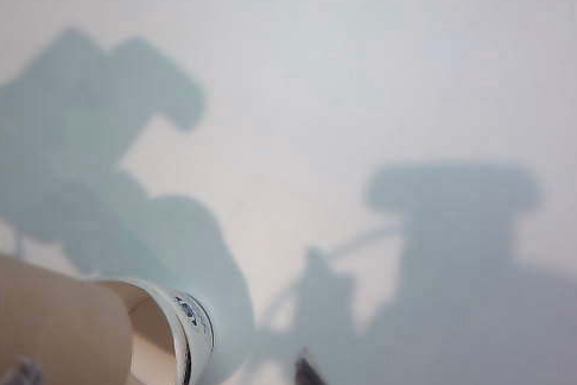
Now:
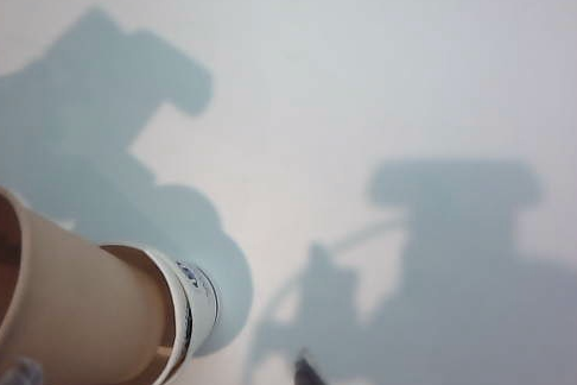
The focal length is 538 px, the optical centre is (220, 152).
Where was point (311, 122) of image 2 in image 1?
[305, 130]
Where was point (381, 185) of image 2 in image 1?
[378, 192]
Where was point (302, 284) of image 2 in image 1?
[301, 294]
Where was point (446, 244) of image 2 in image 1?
[445, 249]
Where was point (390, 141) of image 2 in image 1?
[385, 147]
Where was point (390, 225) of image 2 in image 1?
[387, 231]
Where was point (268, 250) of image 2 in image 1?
[266, 260]
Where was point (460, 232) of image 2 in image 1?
[458, 237]
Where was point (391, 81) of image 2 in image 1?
[384, 86]
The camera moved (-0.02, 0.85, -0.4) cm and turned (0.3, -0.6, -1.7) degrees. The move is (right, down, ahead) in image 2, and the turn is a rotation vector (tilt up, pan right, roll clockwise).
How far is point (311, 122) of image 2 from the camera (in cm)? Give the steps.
In image 1: (305, 130)
Lens distortion: small
With the camera's turn undone = (305, 130) rotated by (-0.3, 0.6, 1.7) degrees = (311, 135)
Parallax in y = 135 − 122 = 13 px
Pixels from centre = 135 − 152 = -17 px
Depth = (focal length × move down − pixels from centre × move ahead) ÷ parallax = (538 × 0.85 − (-17) × (-0.4)) ÷ 13 = (457.3 − 6.8) ÷ 13 = 450.5 ÷ 13 = 34.7 cm
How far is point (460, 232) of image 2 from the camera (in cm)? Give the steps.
In image 1: (458, 237)
Lens distortion: small
With the camera's turn undone = (458, 237) rotated by (-0.3, 0.6, 1.7) degrees = (462, 247)
Parallax in y = 247 − 232 = 15 px
Pixels from centre = 247 − 152 = 95 px
Depth = (focal length × move down − pixels from centre × move ahead) ÷ parallax = (538 × 0.85 − 95 × (-0.4)) ÷ 15 = (457.3 − (-38)) ÷ 15 = 495.3 ÷ 15 = 33.0 cm
